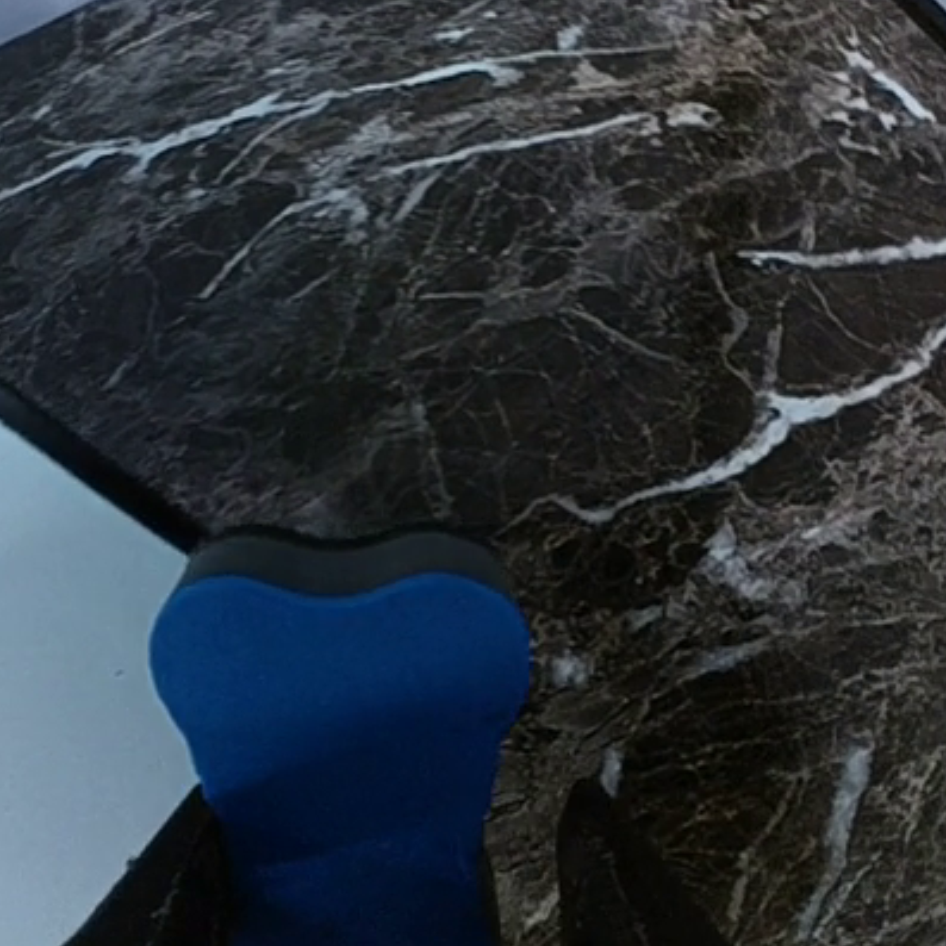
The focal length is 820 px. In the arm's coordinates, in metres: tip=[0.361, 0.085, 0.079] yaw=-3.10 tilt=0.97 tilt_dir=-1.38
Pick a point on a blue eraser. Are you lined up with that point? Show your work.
Blue eraser: pixel (344, 725)
Where the gripper would land, going straight down: (396, 818)
Error right in the picture ≈ 0.000 m
Error up in the picture ≈ 0.010 m
Picture right, in the arm's axes = (cos(yaw), sin(yaw)) = (cos(-3.10), sin(-3.10)) = (-0.999, -0.042)
Picture up, in the arm's axes = (-sin(yaw), cos(yaw)) = (0.042, -0.999)
Move = error right × picture right + error up × picture up = 0.000 × (-0.999, -0.042) + 0.010 × (0.042, -0.999) = (0.000, -0.010) m
Target = tip + move = (0.361, 0.085) + (0.000, -0.010) = (0.361, 0.075) m
Distance to move = √(0.000² + (-0.010)²) = 0.010 m
Lined up (within 0.02 m)? 0.010 < 0.02, so yes
